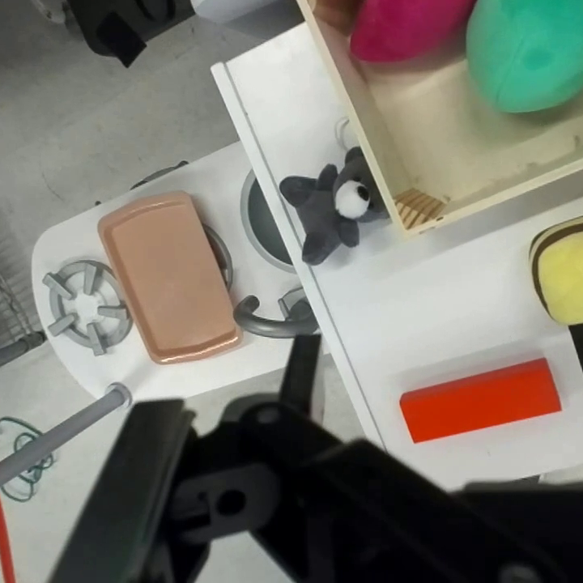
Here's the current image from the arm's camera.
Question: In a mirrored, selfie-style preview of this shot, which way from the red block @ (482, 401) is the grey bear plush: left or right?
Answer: right

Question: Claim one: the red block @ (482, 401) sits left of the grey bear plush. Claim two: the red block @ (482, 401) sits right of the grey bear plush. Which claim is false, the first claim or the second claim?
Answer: the first claim

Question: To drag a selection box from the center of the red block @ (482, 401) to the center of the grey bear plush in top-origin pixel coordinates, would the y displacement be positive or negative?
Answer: negative

